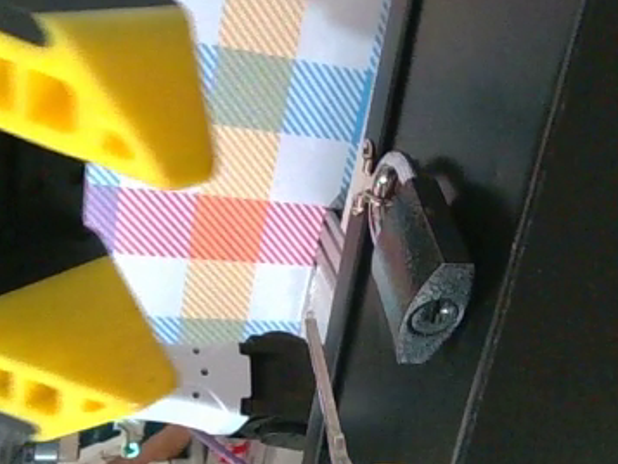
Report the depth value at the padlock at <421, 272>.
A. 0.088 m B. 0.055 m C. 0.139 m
C. 0.139 m
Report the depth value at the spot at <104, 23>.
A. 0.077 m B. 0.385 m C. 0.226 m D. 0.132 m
D. 0.132 m
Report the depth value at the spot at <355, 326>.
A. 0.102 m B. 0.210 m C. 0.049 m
B. 0.210 m
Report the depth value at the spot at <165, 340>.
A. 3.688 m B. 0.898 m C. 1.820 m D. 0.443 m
B. 0.898 m
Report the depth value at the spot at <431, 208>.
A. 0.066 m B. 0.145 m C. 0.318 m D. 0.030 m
B. 0.145 m
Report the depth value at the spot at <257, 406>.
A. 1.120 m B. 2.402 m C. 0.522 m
C. 0.522 m
